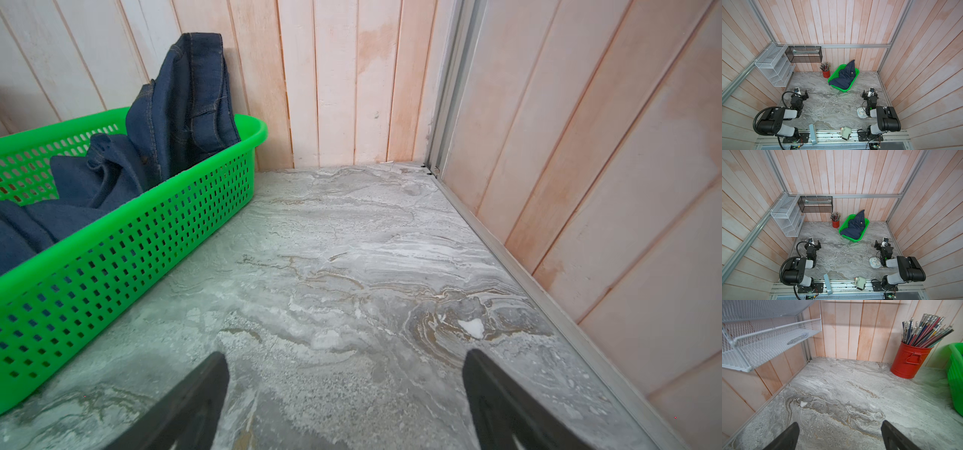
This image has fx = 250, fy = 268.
1. How far ahead along the tool axis is the bright green basket seen at [129, 250] from the TCP (meters)? Digits only.
0.12
2. Which way is the bright green basket seen at [129, 250] from the fingertips, left or right, and how far (meters)? Digits only. Count right as positive.
-0.18
